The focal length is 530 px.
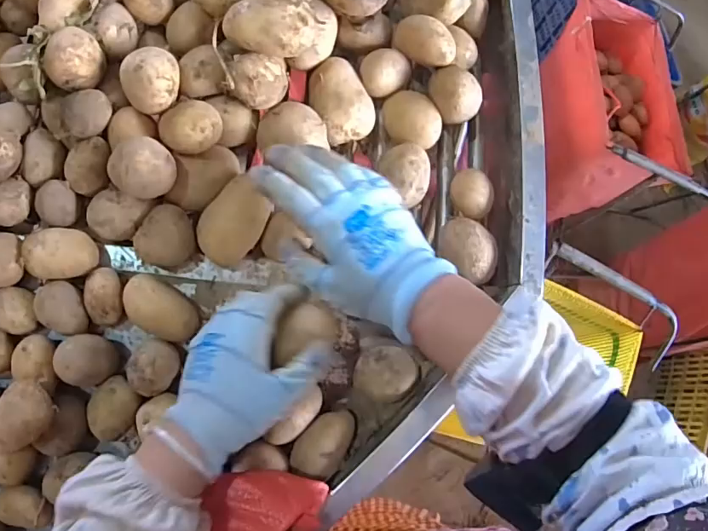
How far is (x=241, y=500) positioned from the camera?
1.168 feet

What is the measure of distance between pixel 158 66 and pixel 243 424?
28.5 cm

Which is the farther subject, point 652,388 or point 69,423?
point 652,388

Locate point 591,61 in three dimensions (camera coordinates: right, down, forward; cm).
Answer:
(37.4, -30.1, 69.6)

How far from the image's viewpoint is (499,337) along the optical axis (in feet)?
1.082

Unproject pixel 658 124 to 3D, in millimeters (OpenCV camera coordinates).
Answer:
(554, -240, 795)

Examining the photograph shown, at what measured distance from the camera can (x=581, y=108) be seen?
2.343 ft

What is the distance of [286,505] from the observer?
14.31 inches

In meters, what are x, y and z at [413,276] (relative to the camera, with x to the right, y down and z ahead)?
(0.040, 0.007, 0.353)

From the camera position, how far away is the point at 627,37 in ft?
2.735

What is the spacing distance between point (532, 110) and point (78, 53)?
1.365ft

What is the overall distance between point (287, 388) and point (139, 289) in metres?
0.159

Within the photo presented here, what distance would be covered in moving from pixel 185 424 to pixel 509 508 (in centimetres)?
24.1

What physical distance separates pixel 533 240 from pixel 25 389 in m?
0.457

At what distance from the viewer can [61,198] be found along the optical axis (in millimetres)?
406

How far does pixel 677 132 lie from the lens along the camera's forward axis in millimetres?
712

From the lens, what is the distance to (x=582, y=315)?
2.017 ft

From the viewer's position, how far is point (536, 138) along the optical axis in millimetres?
469

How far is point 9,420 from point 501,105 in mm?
557
